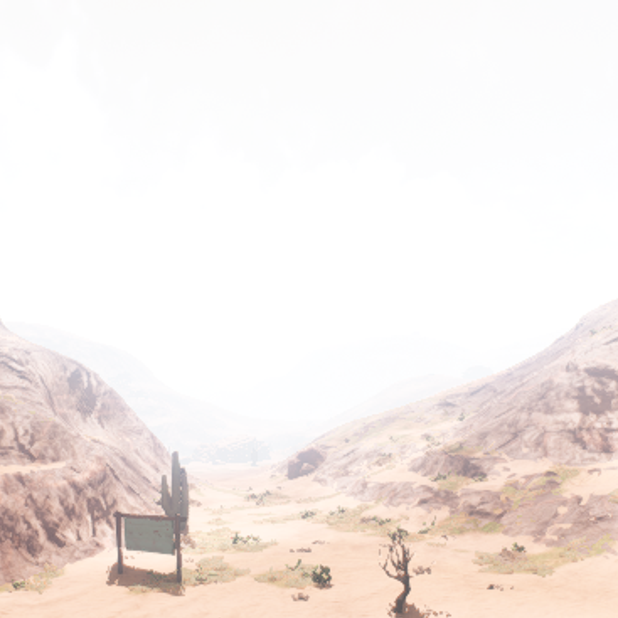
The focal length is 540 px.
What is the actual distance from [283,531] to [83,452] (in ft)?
34.5

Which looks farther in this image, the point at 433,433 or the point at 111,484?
the point at 433,433

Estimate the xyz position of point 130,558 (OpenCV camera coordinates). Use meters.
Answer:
(-7.08, 9.96, 19.46)

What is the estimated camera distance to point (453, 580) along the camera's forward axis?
16204 millimetres

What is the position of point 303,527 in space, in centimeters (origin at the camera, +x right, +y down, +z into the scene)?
(-28, 1122, 2606)

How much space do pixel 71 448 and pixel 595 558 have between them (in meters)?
21.4

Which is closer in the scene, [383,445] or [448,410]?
[383,445]

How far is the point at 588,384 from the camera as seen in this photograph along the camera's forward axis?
3109 cm

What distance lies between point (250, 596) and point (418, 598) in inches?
190

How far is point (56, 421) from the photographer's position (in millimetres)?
25267

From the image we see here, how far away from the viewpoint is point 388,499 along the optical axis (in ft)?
99.4

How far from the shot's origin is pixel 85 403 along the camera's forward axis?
41.0 metres

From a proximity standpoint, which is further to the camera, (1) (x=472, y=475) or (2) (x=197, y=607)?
(1) (x=472, y=475)

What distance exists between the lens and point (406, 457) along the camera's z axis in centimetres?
3854

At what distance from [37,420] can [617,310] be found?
43.0m

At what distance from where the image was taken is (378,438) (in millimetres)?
46781

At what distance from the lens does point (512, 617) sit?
500 inches

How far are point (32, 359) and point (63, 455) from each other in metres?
15.9

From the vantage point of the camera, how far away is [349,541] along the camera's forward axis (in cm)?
2249

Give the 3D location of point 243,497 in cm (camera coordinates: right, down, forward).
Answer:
(-519, 1498, 4016)

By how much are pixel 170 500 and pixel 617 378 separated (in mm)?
24072

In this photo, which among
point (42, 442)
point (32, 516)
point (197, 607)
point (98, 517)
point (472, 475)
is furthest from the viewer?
point (472, 475)

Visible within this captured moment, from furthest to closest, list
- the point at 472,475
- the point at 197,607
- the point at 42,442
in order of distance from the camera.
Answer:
the point at 472,475 > the point at 42,442 > the point at 197,607
